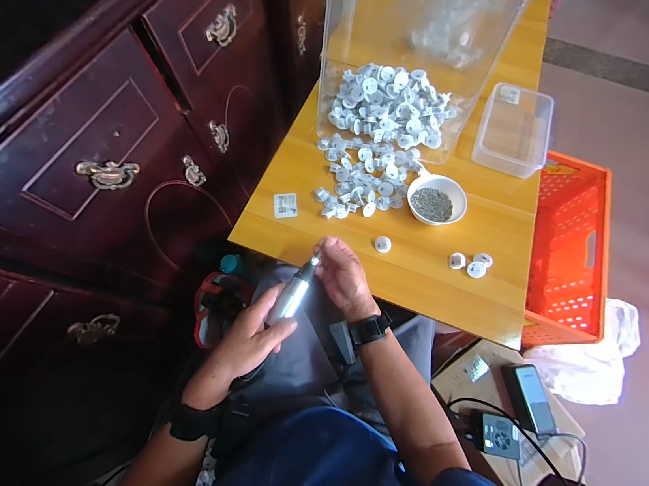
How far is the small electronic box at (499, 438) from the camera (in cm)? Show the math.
Endpoints: (476, 411), (518, 460)
Physical span: about 14.0 cm
Apparent span = sqrt((518 - 476)^2 + (460 - 411)^2) = 65 px
Focal length: about 270 px
Distance = focal length * physical span / apparent span = 270 * 14.0 / 65 = 58.2 cm
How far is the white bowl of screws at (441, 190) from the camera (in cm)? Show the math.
Endpoints: (406, 198), (467, 198)
Physical span: about 13.1 cm
Apparent span = 467 - 406 = 61 px
Distance = focal length * physical span / apparent span = 270 * 13.1 / 61 = 58.0 cm
